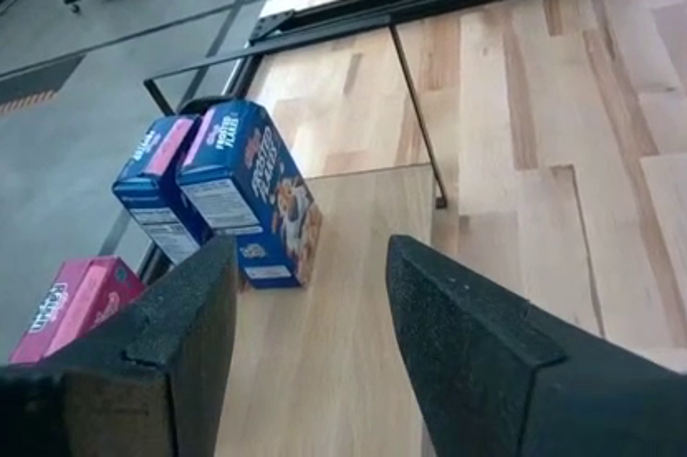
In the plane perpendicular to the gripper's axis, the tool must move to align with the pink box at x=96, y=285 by 10.2 centimetres to the left and 10.5 centimetres down.
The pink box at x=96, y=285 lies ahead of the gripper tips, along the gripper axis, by 15.3 centimetres.
